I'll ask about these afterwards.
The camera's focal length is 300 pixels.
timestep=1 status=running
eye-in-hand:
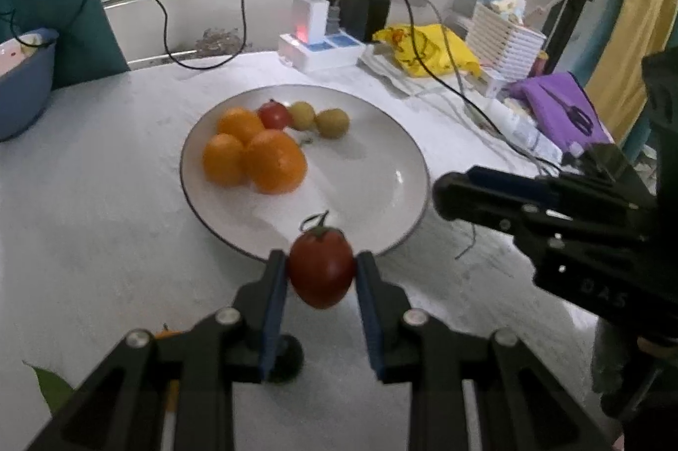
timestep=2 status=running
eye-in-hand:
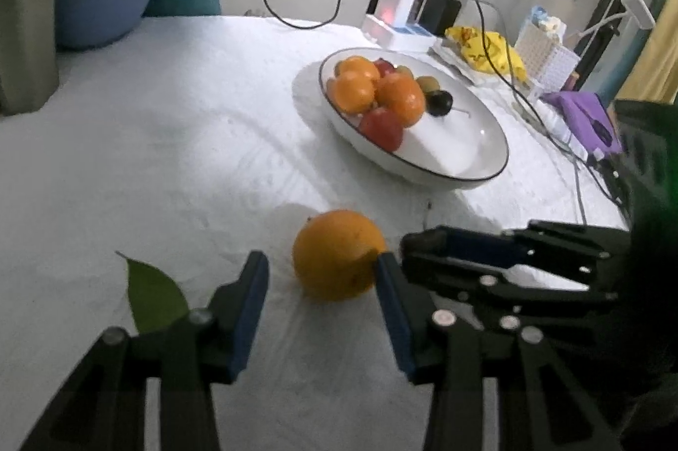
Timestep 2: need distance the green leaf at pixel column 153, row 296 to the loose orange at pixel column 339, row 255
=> About 8.6 cm
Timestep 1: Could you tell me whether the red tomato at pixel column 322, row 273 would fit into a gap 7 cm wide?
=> Yep
